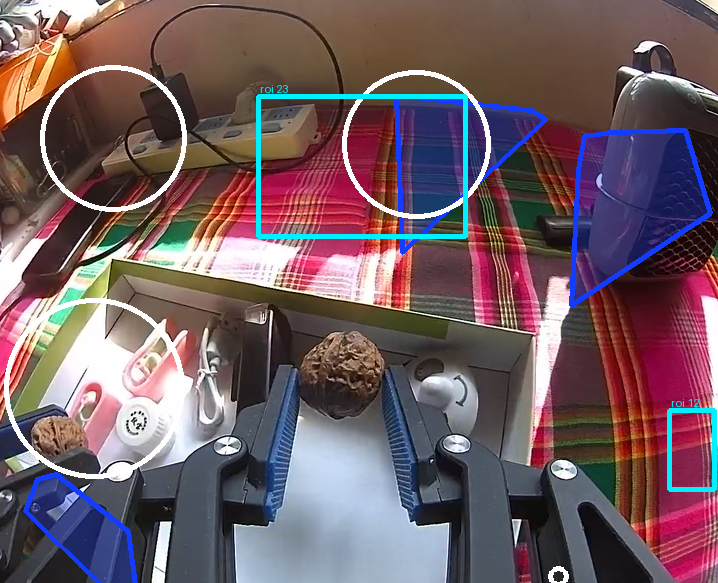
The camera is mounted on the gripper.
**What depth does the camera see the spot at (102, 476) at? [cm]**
It's about 5.8 cm away.

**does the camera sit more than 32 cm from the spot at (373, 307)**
Nope

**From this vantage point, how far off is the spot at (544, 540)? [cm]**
Estimated at 5.7 cm.

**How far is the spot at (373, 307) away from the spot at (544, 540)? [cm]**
My estimate is 11.2 cm.

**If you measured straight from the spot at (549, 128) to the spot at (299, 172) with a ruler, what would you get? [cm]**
Roughly 27.6 cm.

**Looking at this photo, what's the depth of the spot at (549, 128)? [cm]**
It's roughly 33.0 cm from the lens.

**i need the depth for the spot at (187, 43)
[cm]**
Depth: 33.2 cm.

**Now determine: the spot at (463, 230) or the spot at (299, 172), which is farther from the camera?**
The spot at (299, 172) is further.

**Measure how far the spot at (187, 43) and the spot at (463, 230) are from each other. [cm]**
My estimate is 39.9 cm.

